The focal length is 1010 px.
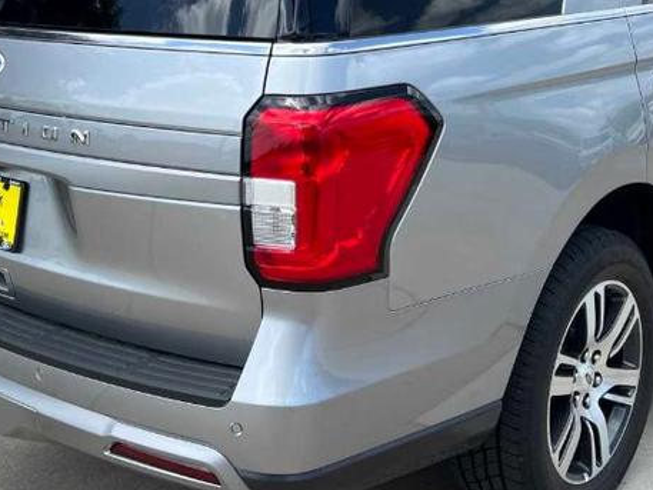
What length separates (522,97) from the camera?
7.48ft

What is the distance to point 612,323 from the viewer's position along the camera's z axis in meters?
2.79

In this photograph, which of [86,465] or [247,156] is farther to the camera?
[86,465]

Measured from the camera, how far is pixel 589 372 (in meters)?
2.74

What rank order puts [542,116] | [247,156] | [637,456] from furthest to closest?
[637,456], [542,116], [247,156]

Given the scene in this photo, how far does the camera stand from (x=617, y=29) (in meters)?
2.64

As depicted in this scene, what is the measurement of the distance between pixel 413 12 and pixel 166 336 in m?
0.88

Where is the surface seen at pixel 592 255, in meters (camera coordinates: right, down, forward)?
(0.67, 0.02, 2.55)

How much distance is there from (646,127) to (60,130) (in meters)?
1.52

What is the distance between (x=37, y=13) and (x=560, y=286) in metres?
1.41

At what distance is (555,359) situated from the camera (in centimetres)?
250

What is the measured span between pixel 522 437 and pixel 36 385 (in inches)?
45.3

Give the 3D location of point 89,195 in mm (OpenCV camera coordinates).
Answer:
(-507, -108, 2170)

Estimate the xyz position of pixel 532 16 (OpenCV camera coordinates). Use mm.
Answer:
(505, -560, 2424)

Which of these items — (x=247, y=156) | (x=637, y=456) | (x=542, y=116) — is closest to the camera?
(x=247, y=156)

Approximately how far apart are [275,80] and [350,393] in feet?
2.10

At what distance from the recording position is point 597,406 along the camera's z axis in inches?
110

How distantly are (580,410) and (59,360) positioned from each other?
1.37m

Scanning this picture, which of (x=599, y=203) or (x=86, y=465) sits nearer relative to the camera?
(x=599, y=203)

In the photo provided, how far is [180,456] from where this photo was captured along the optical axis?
6.91 feet

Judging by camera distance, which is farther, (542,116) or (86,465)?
(86,465)

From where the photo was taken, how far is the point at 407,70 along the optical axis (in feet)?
6.71

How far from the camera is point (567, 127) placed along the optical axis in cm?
239
